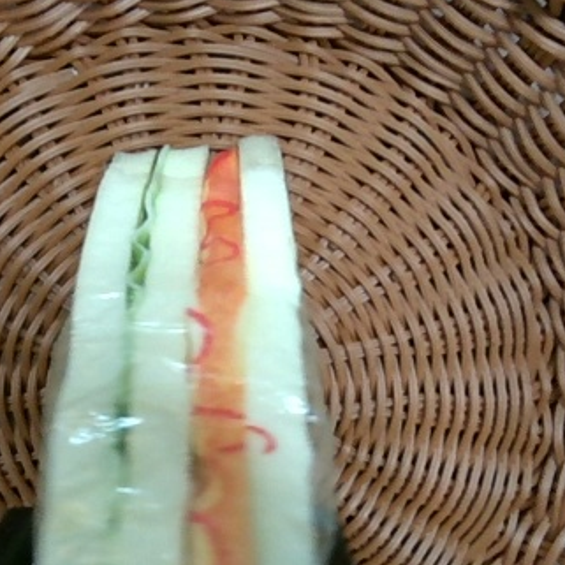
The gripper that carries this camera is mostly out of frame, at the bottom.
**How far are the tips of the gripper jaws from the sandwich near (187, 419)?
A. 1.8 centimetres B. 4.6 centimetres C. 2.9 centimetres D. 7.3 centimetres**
B. 4.6 centimetres

